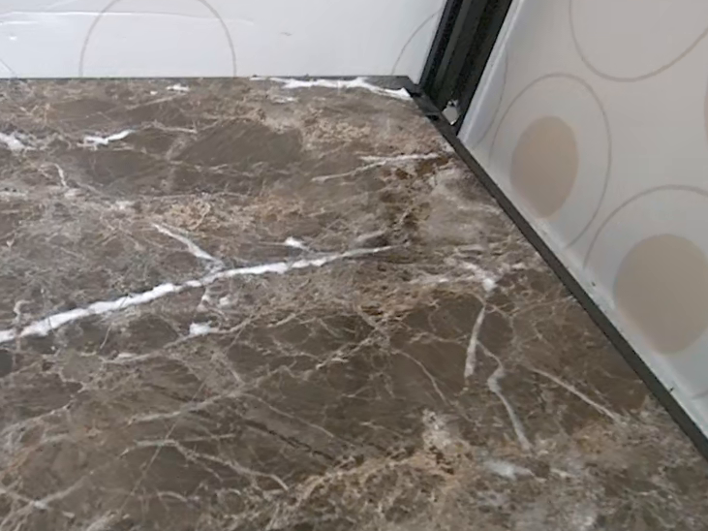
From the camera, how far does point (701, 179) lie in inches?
14.23

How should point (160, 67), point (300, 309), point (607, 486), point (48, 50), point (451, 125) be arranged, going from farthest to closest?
point (451, 125) > point (160, 67) > point (48, 50) > point (300, 309) > point (607, 486)

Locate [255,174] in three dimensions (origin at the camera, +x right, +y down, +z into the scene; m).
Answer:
(-0.053, -0.042, 0.339)

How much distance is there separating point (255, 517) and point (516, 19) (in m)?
0.370

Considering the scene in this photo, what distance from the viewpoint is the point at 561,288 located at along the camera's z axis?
1.074ft

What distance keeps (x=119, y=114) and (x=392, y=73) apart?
8.66 inches

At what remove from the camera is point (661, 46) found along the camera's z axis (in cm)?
38.0

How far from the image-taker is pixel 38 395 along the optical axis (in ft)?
0.675

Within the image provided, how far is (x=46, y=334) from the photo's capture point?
227 mm

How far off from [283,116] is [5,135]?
154 millimetres

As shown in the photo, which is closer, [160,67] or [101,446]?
[101,446]

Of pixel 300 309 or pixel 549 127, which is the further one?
pixel 549 127

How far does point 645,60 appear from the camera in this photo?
0.389 meters

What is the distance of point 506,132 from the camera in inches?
18.91

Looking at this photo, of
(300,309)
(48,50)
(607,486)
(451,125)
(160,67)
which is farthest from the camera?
(451,125)

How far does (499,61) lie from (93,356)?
35.2 cm

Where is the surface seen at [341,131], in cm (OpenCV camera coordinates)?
(-1.1, -6.9, 39.0)

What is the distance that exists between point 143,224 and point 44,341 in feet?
0.264

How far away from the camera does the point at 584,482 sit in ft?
0.806

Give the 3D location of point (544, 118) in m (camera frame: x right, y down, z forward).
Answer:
(0.109, -0.080, 0.450)

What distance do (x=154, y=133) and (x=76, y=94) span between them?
5.5cm

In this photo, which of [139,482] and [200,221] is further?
[200,221]

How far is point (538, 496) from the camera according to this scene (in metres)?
0.235
